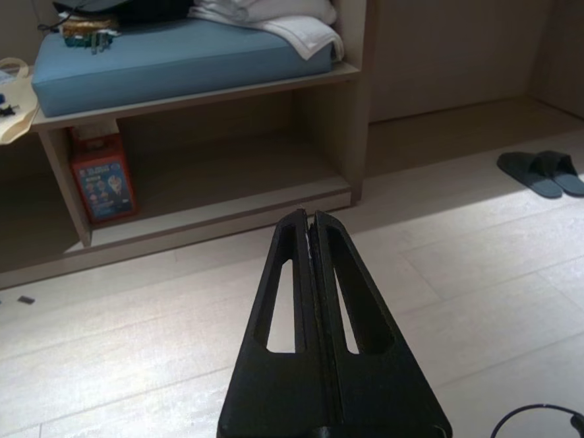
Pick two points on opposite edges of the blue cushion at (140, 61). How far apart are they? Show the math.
Real size ≈ 57.0 cm
Edges: (33, 78), (282, 39)
Size in the image = sqrt((282 - 33)^2 + (78 - 39)^2) = 252 px
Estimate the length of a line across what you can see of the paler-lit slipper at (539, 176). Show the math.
Real size ≈ 24.4 cm
Edges: (505, 153), (562, 192)
Size in the image = sqrt((562 - 505)^2 + (192 - 153)^2) = 69 px
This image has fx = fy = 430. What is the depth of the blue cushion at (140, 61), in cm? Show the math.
Distance = focal length * real size / size in the image = 430 * 57.0 / 252 = 97.3 cm
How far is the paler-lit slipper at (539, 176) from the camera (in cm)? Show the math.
Distance = focal length * real size / size in the image = 430 * 24.4 / 69 = 152.1 cm
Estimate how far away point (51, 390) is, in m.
0.888
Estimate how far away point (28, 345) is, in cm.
98.3
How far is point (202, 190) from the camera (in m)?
1.335
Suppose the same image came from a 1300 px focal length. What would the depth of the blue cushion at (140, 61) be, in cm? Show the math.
Distance = focal length * real size / size in the image = 1300 * 57.0 / 252 = 294.0 cm
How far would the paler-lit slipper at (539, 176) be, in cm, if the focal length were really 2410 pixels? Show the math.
Distance = focal length * real size / size in the image = 2410 * 24.4 / 69 = 852.2 cm
